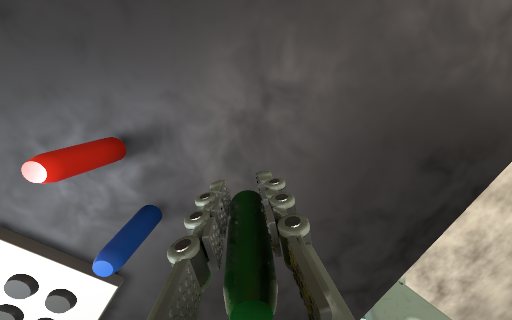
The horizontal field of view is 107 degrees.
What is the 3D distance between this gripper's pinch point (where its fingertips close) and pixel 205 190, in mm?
133

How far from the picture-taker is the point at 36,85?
0.218m

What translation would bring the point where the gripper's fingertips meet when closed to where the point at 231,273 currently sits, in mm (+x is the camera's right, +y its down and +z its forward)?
(-2, 23, -58)

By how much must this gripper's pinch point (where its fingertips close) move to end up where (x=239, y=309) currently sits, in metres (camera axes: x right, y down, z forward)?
(0.003, 0.031, -0.069)

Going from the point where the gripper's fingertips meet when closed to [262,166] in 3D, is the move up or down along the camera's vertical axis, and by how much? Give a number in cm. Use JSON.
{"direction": "up", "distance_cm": 2.1}

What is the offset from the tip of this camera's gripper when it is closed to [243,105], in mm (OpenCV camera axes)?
(-6, -98, 93)

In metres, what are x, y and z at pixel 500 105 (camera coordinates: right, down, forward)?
(0.339, -0.075, 0.263)

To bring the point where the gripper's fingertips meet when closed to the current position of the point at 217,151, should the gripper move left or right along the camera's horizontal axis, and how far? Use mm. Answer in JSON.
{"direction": "left", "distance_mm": 41}

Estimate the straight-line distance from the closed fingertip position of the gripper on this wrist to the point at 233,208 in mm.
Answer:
11

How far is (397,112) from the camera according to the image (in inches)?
10.04

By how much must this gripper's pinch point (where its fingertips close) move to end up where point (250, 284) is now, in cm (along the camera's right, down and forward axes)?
(0.7, 2.3, -6.5)

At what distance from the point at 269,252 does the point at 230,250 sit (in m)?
0.021

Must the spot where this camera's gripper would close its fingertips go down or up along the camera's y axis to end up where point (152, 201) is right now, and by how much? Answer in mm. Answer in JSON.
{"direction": "down", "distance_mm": 28}

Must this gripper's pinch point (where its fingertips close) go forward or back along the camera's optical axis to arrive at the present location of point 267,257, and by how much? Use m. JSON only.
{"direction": "back", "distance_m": 0.049}

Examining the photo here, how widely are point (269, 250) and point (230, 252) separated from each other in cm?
2.1

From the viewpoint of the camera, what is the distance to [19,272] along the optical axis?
0.255 meters

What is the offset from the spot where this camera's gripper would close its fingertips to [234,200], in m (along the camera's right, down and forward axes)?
(-0.008, 0.004, 0.011)

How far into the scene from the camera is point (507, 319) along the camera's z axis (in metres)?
1.664

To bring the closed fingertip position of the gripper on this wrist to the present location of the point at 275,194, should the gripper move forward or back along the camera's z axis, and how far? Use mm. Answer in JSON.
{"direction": "back", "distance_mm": 29}

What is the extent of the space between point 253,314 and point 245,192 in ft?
0.300
